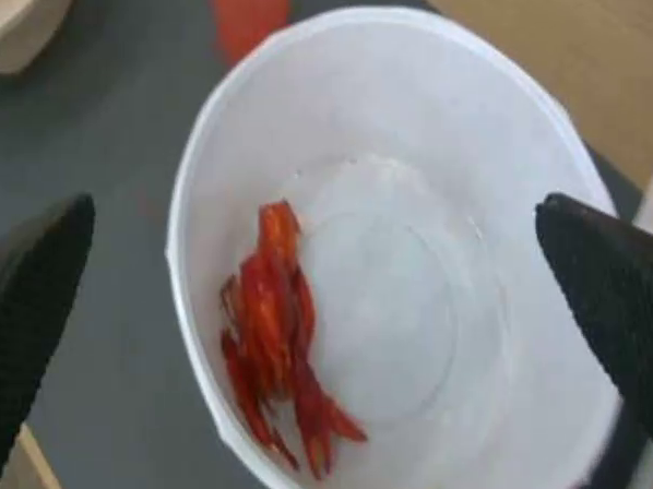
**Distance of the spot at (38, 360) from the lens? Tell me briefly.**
Somewhere near 0.093 m.

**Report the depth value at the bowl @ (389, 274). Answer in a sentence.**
The bowl @ (389, 274) sits about 0.368 m away.

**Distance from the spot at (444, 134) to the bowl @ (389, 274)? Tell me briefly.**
About 0.081 m apart.

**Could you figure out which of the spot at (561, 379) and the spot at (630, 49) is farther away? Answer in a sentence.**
That's the spot at (630, 49).

